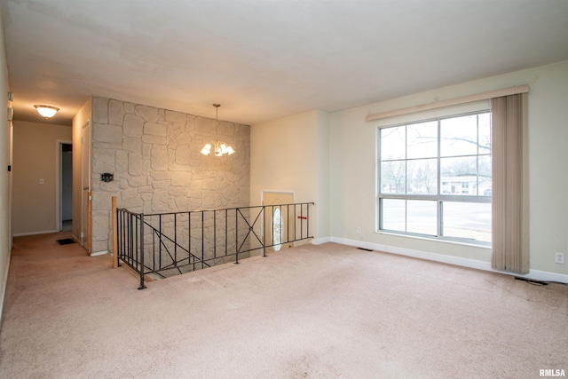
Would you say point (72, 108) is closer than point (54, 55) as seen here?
No

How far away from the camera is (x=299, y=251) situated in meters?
4.46

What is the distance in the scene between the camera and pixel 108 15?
2.21 m

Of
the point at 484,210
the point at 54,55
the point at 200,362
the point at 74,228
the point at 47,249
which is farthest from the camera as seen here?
the point at 74,228

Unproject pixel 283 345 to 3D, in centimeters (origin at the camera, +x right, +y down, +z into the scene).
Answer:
(0, 110, 190)

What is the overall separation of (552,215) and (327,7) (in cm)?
339

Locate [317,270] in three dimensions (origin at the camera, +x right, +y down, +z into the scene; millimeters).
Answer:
(436, 1058, 3541)

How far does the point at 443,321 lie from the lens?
7.36 ft

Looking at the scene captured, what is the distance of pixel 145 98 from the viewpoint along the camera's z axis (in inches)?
169

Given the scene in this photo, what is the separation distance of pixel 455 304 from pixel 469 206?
1753mm

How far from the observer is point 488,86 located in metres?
3.50

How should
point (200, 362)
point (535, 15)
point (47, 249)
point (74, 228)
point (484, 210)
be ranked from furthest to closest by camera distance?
point (74, 228) > point (47, 249) > point (484, 210) > point (535, 15) > point (200, 362)

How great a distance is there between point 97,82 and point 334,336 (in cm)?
418

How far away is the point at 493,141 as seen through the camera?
3.43 m

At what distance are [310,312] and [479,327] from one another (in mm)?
1345

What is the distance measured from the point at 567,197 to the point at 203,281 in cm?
420

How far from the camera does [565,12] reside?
2.19 meters

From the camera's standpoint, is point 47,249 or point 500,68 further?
point 47,249

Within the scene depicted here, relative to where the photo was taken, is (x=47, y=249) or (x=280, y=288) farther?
(x=47, y=249)

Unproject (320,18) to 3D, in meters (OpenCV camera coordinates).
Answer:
(0.31, -1.43, 2.25)

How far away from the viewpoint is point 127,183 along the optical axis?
452 cm

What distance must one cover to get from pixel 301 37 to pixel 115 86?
280 centimetres

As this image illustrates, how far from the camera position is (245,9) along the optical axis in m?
2.13
